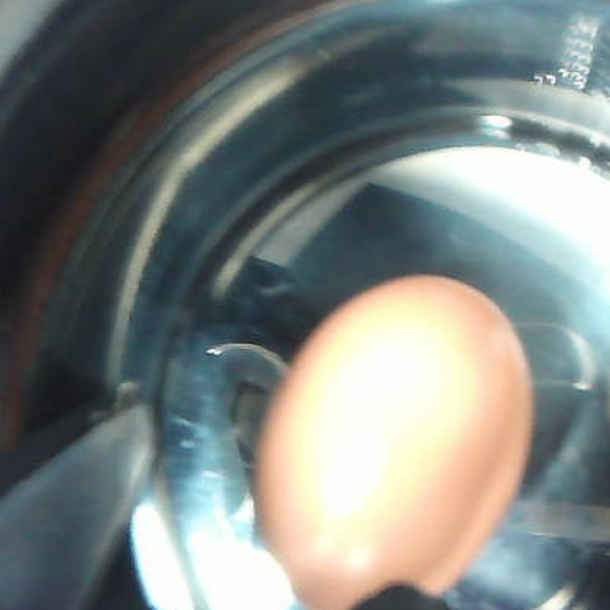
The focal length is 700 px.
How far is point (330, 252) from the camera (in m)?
0.143
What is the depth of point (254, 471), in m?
0.119
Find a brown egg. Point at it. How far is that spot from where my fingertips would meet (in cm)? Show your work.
Where the fingertips would meet: pixel (388, 404), depth ≈ 13.4 cm
Brown egg: pixel (396, 441), depth ≈ 9.5 cm
Forward = object depth − fingertip depth = 9.5 − 13.4 = -3.9 cm
Right of the fingertips ≈ 0.1 cm
Down from the fingertips ≈ -0.3 cm
Total distance = √(forward² + right² + down²) = √((-3.9)² + 0.1² + (-0.3)²) = 3.9 cm
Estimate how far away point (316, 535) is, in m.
0.094
